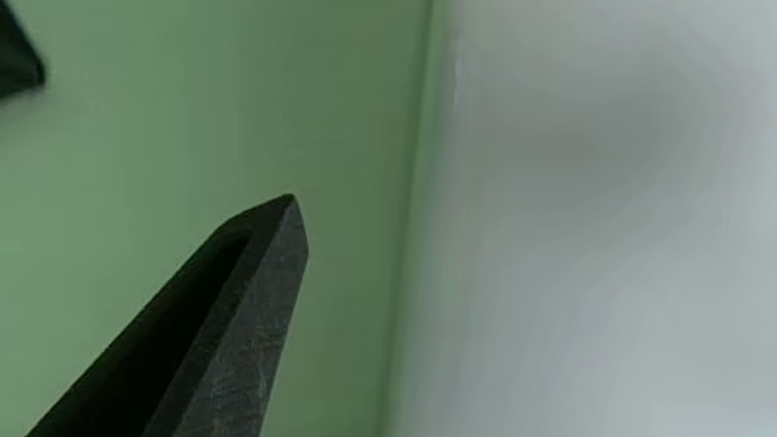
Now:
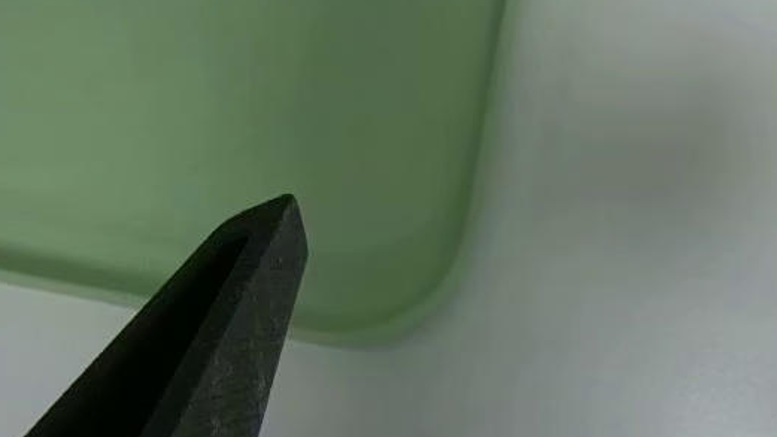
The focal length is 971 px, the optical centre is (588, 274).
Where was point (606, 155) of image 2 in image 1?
[519, 341]
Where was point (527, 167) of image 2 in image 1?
[446, 357]
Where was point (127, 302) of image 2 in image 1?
out of view
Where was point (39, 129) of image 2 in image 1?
out of view
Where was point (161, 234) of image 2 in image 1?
out of view
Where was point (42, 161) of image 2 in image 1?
out of view
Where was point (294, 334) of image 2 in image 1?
out of view
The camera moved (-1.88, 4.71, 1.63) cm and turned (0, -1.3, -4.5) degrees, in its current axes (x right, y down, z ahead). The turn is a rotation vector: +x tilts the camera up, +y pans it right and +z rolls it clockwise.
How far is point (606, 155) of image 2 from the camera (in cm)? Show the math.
Match in image 1: (519, 341)
Lens distortion: small
With the camera's turn undone = (519, 341) rotated by (0, 1.3, 4.5) degrees = (536, 336)
Disparity in y = 336 - 155 = 181 px
Pixels from centre = 336 - 274 = 62 px
Depth = (focal length × move down - pixels from centre × move ahead) / disparity = (971 × 4.71 - 62 × 1.63) / 181 = (4573.41 - 101.06) / 181 = 4472.35 / 181 = 24.7 cm
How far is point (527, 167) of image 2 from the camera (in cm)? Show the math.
Match in image 1: (446, 357)
Lens distortion: small
With the camera's turn undone = (446, 357) rotated by (0, 1.3, 4.5) degrees = (462, 346)
Disparity in y = 346 - 167 = 179 px
Pixels from centre = 346 - 274 = 72 px
Depth = (focal length × move down - pixels from centre × move ahead) / disparity = (971 × 4.71 - 72 × 1.63) / 179 = (4573.41 - 117.36) / 179 = 4456.05 / 179 = 24.9 cm
